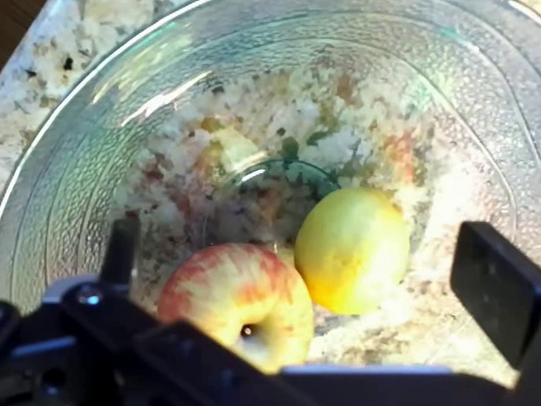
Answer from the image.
Need depth of the lemon @ column 353, row 250 from the camera.
1) 30.1 centimeters 2) 53.9 centimeters
Answer: 1
Could you work out the distance between the lemon @ column 353, row 250 and the point at column 228, row 149?
1) 4.1 centimeters 2) 8.8 centimeters
Answer: 2
Of the red-and-yellow apple @ column 237, row 296 and the point at column 459, row 295, which lies nearer to the camera?
1) the red-and-yellow apple @ column 237, row 296 2) the point at column 459, row 295
Answer: 2
Find the depth of the point at column 20, row 356.
1) 6.0 centimeters 2) 10.3 centimeters
Answer: 2
The point at column 400, row 49 farther than the point at column 61, row 106 by?
1) 7.6 centimeters 2) 22.3 centimeters 3) 4.4 centimeters 4) 13.0 centimeters
Answer: 1
Kindly provide the distance between the red-and-yellow apple @ column 237, row 296 and the point at column 439, row 40.
1) 30.0 centimeters 2) 14.7 centimeters 3) 61.4 centimeters 4) 7.2 centimeters
Answer: 2
How far away does the point at column 439, row 40 sit from the point where this was shot?
1) 13.1 centimeters 2) 53.1 centimeters 3) 26.4 centimeters
Answer: 3
